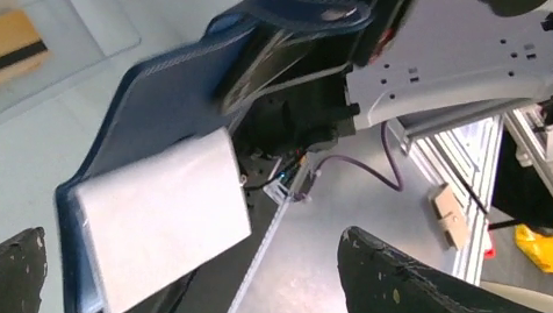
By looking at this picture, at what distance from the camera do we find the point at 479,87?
52.4 cm

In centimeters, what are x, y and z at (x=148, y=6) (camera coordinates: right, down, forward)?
(-15.5, -18.1, 59.1)

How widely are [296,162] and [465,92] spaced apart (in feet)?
0.788

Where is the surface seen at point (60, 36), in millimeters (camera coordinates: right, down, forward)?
(-223, -124, 492)

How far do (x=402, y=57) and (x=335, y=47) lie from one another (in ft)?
1.051

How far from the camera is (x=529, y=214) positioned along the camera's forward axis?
155.9cm

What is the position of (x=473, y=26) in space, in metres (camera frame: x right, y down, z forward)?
(0.190, -0.128, 0.533)

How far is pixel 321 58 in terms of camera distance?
0.246m

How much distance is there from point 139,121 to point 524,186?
1.502m

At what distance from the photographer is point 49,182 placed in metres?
0.441

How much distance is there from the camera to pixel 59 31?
492mm

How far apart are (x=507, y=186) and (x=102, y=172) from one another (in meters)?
1.501

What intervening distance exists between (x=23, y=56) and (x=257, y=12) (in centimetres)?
35.5

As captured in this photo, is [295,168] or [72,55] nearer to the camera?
[72,55]

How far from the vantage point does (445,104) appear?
0.544 metres

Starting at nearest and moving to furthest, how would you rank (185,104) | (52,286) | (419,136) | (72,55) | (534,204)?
(185,104) → (52,286) → (72,55) → (419,136) → (534,204)

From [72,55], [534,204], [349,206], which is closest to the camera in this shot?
[72,55]

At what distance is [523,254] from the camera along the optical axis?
328.0 cm

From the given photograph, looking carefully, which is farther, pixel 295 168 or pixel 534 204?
pixel 534 204

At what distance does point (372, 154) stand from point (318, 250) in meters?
0.229

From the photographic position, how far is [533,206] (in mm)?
1528

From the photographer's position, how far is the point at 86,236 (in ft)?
0.634

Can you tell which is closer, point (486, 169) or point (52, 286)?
point (52, 286)
